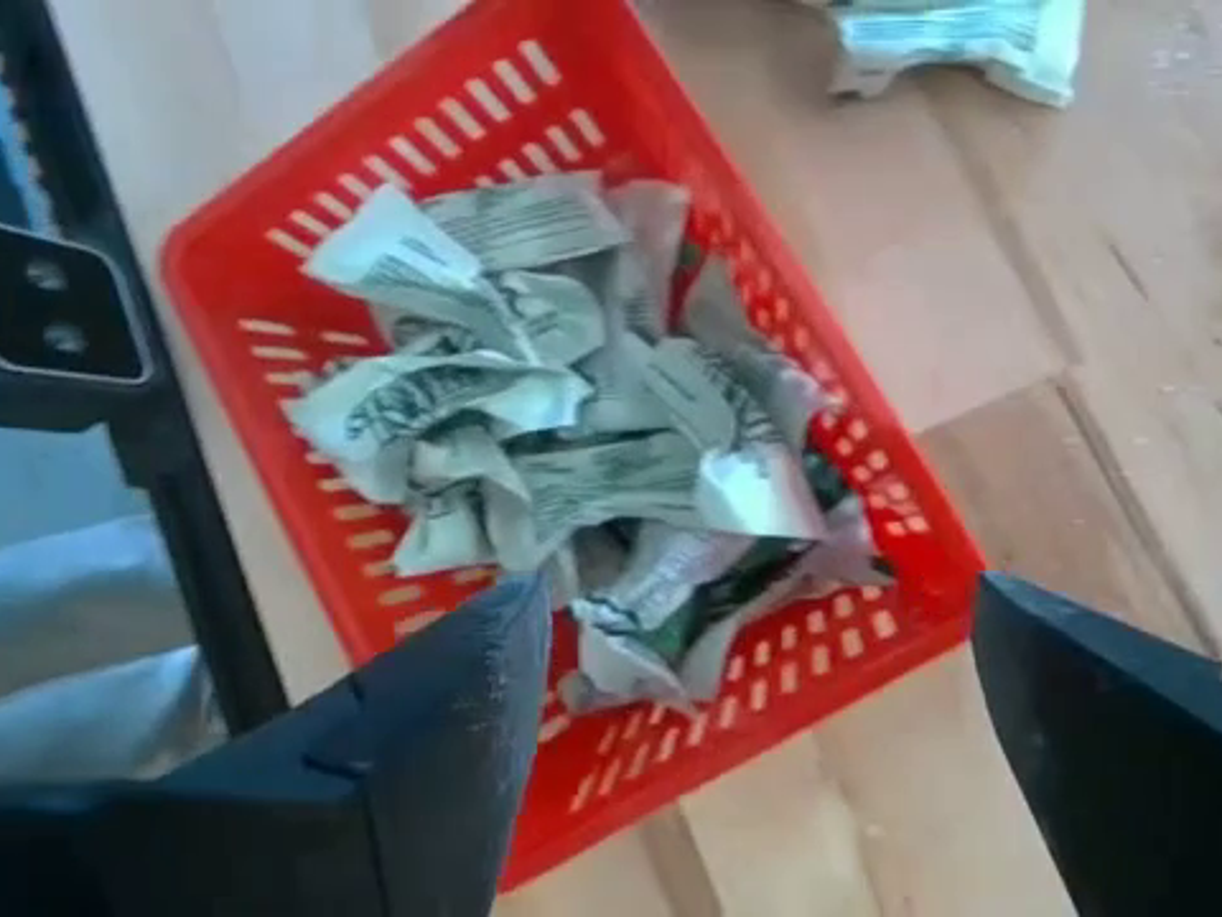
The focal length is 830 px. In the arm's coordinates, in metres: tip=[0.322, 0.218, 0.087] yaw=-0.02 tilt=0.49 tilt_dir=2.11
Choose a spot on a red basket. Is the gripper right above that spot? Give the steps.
Red basket: at (535, 90)
Where the gripper would land: (837, 561)
Error right in the image ~ -0.062 m
Error up in the image ~ 0.105 m
Image right, in the arm's axes = (cos(yaw), sin(yaw)) = (cos(-0.02), sin(-0.02)) = (1.000, -0.020)
Image up, in the arm's axes = (-sin(yaw), cos(yaw)) = (0.020, 1.000)
Move = error right * image right + error up * image up = -0.062 * (1.000, -0.020) + 0.105 * (0.020, 1.000) = (-0.060, 0.106) m
Goal = tip + move = (0.322, 0.218) + (-0.060, 0.106) = (0.262, 0.324) m
Length of the move = sqrt((-0.060)**2 + 0.106**2) = 0.122 m
Lined up (within 0.02 m)? 0.122 >= 0.02, so no
